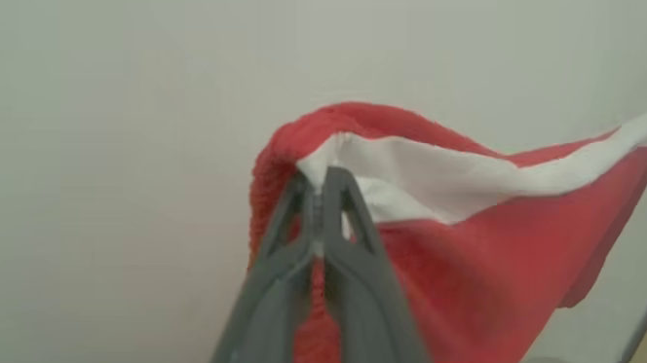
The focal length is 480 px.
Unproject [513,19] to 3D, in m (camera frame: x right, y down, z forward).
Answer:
(0.194, -0.165, 0.476)

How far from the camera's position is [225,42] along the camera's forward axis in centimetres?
31.2

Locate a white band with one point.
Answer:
[479,182]

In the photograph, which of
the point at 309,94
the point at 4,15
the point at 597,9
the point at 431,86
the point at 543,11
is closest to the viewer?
the point at 4,15

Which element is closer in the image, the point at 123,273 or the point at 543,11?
the point at 123,273

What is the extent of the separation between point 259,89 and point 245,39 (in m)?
0.04

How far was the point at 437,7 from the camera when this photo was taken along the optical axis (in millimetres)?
412

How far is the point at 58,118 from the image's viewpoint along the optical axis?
269 millimetres

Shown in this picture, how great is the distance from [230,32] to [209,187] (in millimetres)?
112

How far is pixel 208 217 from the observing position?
1.161 feet

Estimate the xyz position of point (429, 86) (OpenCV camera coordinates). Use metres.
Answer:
(0.099, -0.090, 0.442)

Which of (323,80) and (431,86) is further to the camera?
(431,86)

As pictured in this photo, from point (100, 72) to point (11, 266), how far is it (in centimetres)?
13.3

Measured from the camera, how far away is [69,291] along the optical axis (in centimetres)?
31.0

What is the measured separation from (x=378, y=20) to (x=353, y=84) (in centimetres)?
5.5

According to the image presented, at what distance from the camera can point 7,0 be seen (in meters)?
0.23

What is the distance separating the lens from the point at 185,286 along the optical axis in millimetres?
363

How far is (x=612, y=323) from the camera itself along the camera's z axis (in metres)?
1.03
